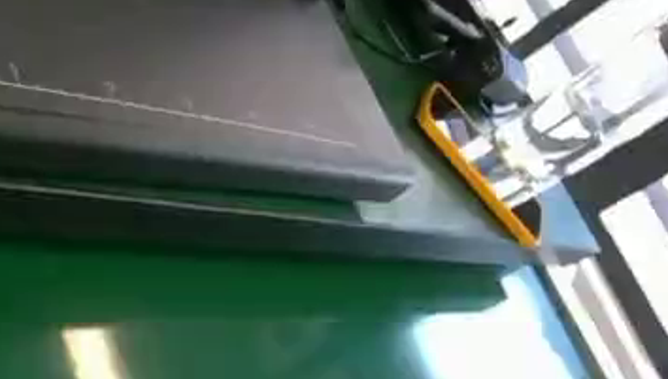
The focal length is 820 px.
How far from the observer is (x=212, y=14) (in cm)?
48.6

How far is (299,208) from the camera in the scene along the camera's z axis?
515mm

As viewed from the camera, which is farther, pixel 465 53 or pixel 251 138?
pixel 465 53

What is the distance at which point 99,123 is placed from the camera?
354mm

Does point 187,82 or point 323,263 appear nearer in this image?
point 187,82

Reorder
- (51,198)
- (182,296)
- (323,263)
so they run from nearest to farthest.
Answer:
1. (51,198)
2. (182,296)
3. (323,263)

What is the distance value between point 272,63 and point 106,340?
198 millimetres

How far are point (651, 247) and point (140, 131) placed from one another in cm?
328.6

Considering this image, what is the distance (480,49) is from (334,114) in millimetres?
293

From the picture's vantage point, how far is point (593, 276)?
3.339m

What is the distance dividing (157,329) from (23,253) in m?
0.091

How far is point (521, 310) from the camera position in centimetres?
85.0

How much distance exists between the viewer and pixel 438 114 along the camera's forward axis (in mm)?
762

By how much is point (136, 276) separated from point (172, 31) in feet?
0.461

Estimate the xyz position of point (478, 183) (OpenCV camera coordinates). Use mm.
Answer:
(115, -3, 727)

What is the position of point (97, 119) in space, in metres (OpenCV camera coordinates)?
(-0.105, -0.032, 0.354)

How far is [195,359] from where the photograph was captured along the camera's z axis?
1.527 ft

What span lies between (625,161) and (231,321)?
3038 mm

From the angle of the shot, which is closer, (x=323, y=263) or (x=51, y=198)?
(x=51, y=198)

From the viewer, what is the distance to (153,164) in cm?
39.2

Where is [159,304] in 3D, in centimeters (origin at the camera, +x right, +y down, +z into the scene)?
(-10.2, 6.7, 46.6)

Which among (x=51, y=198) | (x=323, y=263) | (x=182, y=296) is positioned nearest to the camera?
(x=51, y=198)

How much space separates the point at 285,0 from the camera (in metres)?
0.571
